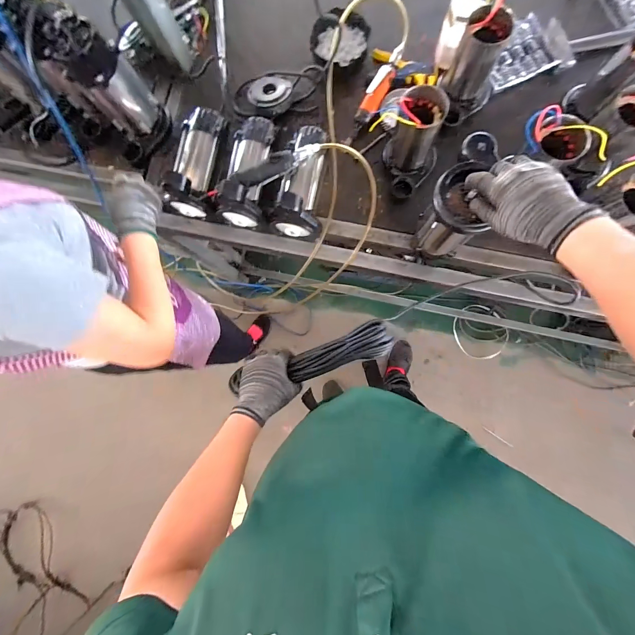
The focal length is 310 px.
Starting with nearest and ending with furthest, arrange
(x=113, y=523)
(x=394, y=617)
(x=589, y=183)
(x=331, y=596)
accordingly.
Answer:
(x=394, y=617) < (x=331, y=596) < (x=589, y=183) < (x=113, y=523)

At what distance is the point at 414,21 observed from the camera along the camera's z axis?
92.2 centimetres

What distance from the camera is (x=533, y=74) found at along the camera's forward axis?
75.5 centimetres

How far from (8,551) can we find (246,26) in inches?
94.04

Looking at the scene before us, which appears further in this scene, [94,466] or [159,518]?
[94,466]

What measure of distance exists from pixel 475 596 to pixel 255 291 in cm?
142.6

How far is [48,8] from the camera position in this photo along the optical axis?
54.4 cm

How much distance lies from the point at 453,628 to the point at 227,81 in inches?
40.35

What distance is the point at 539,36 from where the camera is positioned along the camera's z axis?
0.754 metres

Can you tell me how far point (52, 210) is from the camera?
477 mm

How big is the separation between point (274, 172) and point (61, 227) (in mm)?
392

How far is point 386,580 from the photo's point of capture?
8.35 inches

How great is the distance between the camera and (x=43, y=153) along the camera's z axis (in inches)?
29.98

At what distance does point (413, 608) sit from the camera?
0.636ft

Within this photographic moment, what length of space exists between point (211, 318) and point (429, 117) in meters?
0.796

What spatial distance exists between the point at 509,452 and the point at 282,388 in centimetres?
129.5

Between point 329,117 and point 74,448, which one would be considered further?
point 74,448

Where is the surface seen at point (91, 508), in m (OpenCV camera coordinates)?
(-1.121, 0.946, 1.548)

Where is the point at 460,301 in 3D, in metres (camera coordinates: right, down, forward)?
(0.678, -0.077, 1.486)

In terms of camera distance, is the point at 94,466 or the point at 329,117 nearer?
the point at 329,117

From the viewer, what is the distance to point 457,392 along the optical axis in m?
1.479

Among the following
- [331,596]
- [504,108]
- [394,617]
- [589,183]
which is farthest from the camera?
[504,108]

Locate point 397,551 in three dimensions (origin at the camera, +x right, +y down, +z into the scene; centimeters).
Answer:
(6.0, 17.5, 23.3)
